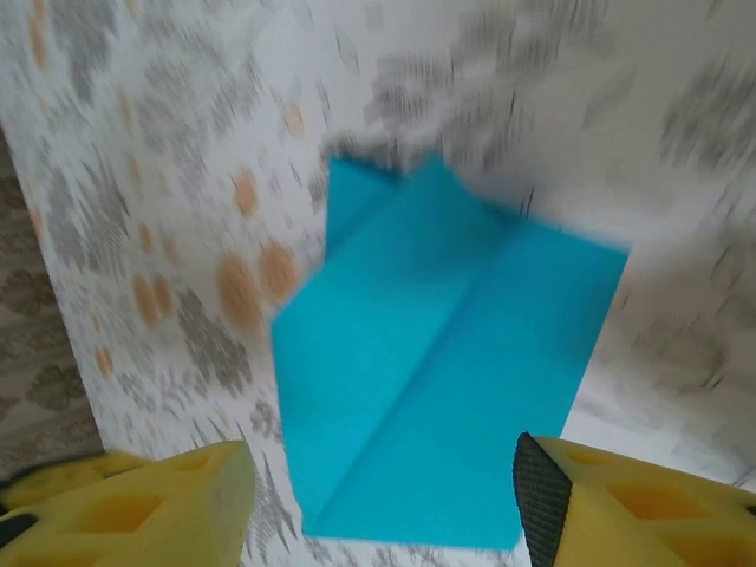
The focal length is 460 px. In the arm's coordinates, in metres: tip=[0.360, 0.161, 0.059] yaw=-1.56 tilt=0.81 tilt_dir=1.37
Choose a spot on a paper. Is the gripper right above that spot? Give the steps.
Paper: at (440, 337)
Spot straight below the gripper: (505, 382)
Error right in the image ≈ -0.017 m
Error up in the image ≈ 0.010 m
Image right, in the arm's axes = (cos(yaw), sin(yaw)) = (cos(-1.56), sin(-1.56)) = (0.011, -1.000)
Image up, in the arm's axes = (-sin(yaw), cos(yaw)) = (1.000, 0.011)
Move = error right × image right + error up × image up = -0.017 × (0.011, -1.000) + 0.010 × (1.000, 0.011) = (0.010, 0.017) m
New position = tip + move = (0.360, 0.161) + (0.010, 0.017) = (0.370, 0.178) m
Length of the move = √(0.010² + 0.017²) = 0.01972 m
Lined up (within 0.02 m)? 0.01972 < 0.02, so yes
